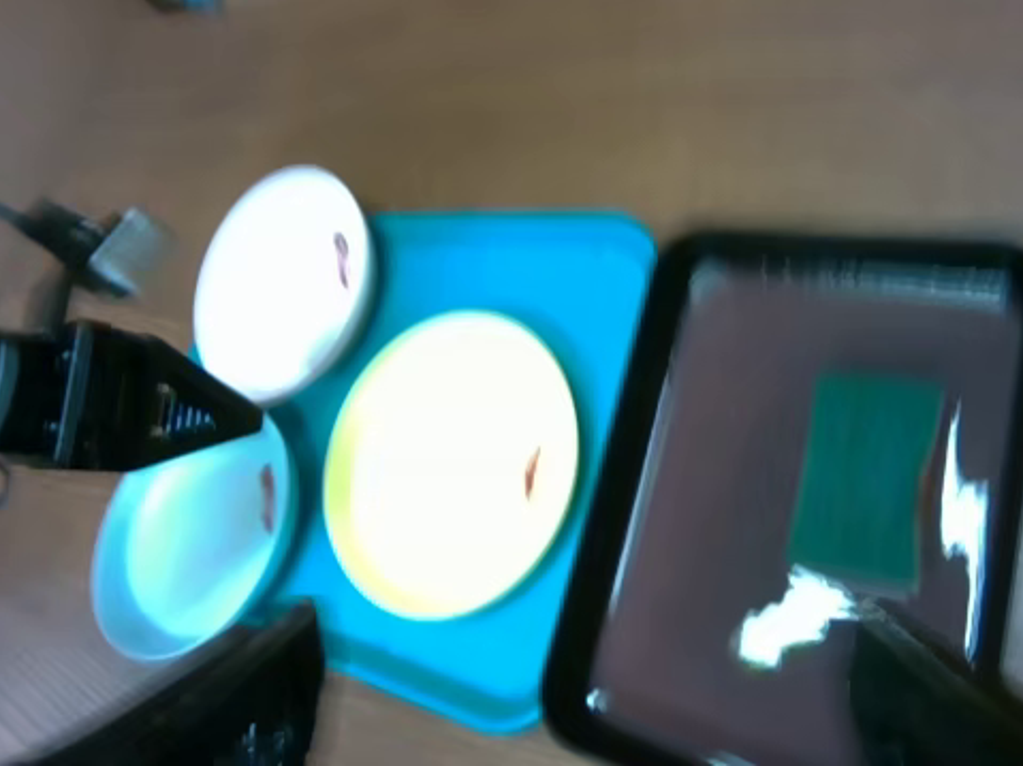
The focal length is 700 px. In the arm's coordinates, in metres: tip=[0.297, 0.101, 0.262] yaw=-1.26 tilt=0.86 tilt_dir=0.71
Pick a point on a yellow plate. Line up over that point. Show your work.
Yellow plate: at (453, 444)
Going straight down, the gripper lands at: (818, 631)
Gap right in the image ≈ -0.211 m
Gap up in the image ≈ 0.112 m
Image right, in the arm's axes = (cos(yaw), sin(yaw)) = (cos(-1.26), sin(-1.26)) = (0.306, -0.952)
Image up, in the arm's axes = (-sin(yaw), cos(yaw)) = (0.952, 0.306)
Move = gap right × image right + gap up × image up = -0.211 × (0.306, -0.952) + 0.112 × (0.952, 0.306) = (0.042, 0.235) m
Target = tip + move = (0.297, 0.101) + (0.042, 0.235) = (0.339, 0.336) m
Length of the move = √(0.042² + 0.235²) = 0.239 m
Already lined up (within 0.02 m)? 0.239 ≥ 0.02, so no
